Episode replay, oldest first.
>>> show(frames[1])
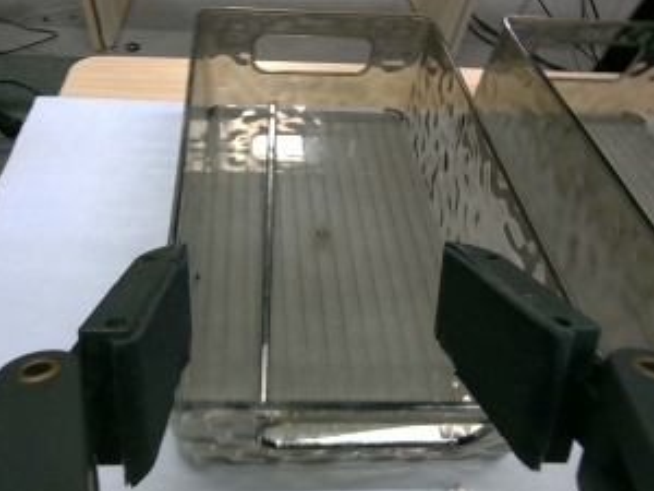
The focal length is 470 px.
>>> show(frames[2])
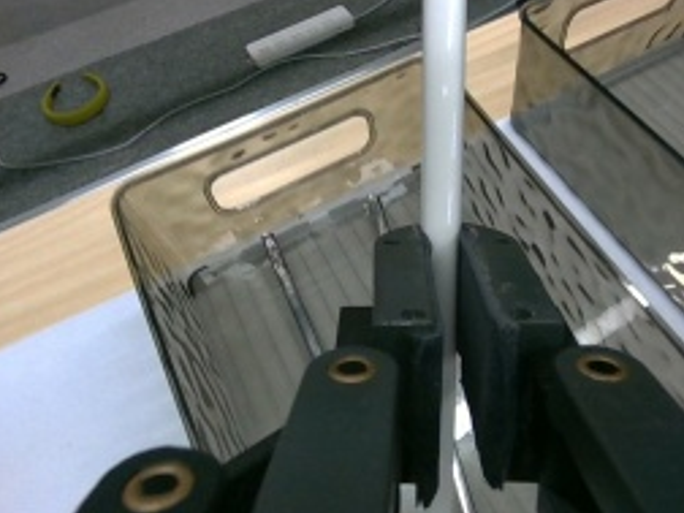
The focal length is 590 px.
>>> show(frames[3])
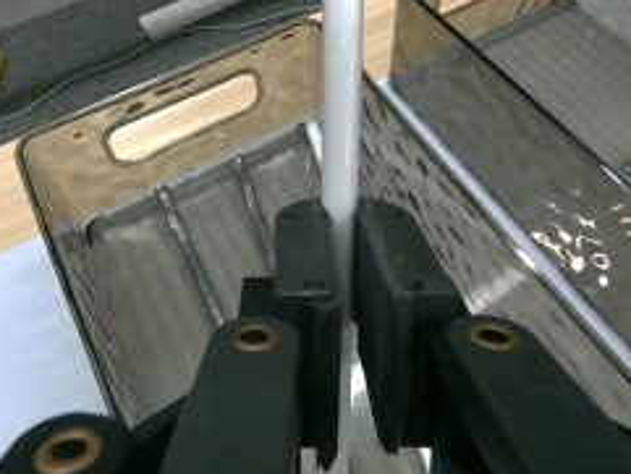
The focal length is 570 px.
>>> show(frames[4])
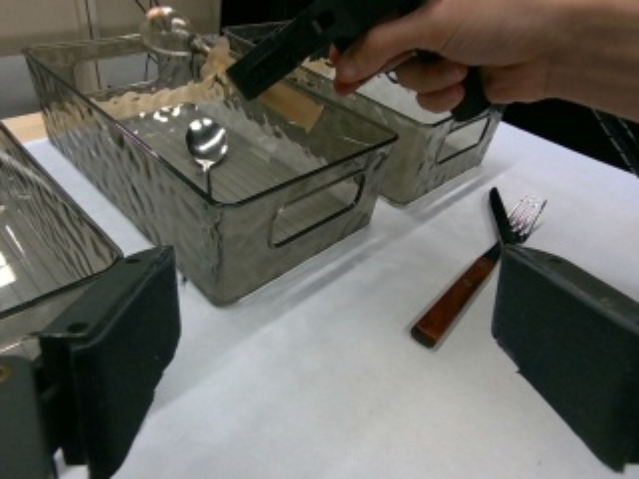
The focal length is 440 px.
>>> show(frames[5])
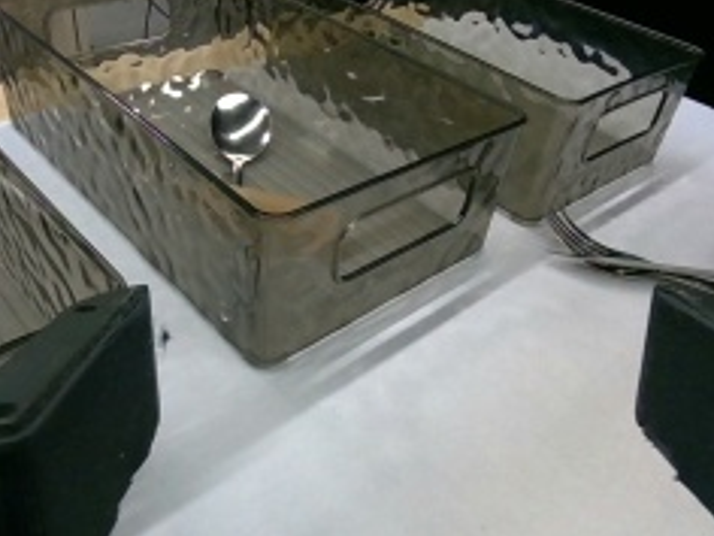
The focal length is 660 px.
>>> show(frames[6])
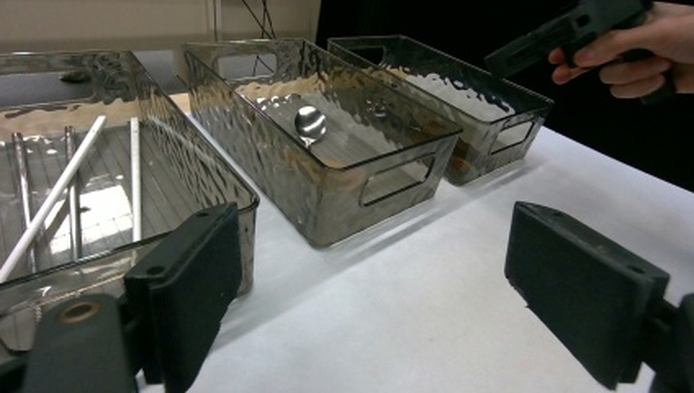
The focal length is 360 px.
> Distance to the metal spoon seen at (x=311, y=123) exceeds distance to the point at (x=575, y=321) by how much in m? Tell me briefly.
Roughly 0.316 m farther from the camera.
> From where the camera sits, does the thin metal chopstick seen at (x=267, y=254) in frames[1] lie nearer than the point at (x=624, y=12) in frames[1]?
Yes.
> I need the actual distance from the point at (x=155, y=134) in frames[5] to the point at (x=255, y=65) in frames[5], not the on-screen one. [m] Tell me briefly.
Estimated: 0.213 m.
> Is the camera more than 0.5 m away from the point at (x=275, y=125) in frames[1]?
No.
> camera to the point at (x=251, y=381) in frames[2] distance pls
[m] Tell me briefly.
Its depth is about 0.279 m.
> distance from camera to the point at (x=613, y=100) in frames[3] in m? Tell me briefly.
Close to 0.341 m.
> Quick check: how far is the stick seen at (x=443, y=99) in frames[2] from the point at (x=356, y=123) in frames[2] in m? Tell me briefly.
Just about 0.198 m.
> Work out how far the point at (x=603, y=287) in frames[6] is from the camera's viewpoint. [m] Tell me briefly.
The depth is 0.069 m.
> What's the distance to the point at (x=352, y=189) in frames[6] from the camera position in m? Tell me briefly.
0.252 m or so.
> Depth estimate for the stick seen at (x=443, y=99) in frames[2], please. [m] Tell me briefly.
Roughly 0.088 m from the viewpoint.
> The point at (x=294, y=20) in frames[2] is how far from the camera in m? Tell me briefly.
The camera is 1.467 m from the point at (x=294, y=20) in frames[2].
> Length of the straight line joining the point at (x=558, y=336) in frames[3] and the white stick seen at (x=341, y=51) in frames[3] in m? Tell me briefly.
They're about 0.160 m apart.
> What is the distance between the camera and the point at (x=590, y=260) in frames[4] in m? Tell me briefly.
It's about 0.355 m away.
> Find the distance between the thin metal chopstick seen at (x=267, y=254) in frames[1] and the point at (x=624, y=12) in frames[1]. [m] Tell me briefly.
roughly 1.908 m
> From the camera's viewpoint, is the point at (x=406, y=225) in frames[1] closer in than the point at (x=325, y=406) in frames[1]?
No.
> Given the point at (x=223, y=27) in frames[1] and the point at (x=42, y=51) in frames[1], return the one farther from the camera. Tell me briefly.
My answer is the point at (x=42, y=51) in frames[1].
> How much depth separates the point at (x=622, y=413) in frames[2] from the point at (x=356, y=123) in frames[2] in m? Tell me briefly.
Around 0.223 m deeper.
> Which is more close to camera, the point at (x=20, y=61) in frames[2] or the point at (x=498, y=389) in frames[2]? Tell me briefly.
The point at (x=498, y=389) in frames[2] is closer.
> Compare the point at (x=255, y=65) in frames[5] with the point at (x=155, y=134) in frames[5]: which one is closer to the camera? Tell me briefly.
Looks like the point at (x=155, y=134) in frames[5].
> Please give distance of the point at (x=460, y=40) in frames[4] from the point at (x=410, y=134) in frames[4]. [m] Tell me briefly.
About 0.117 m.
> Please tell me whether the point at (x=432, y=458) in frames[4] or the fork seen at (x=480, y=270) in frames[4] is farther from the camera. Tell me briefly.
The more distant is the fork seen at (x=480, y=270) in frames[4].
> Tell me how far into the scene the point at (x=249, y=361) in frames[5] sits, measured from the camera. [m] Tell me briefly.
Roughly 0.267 m.
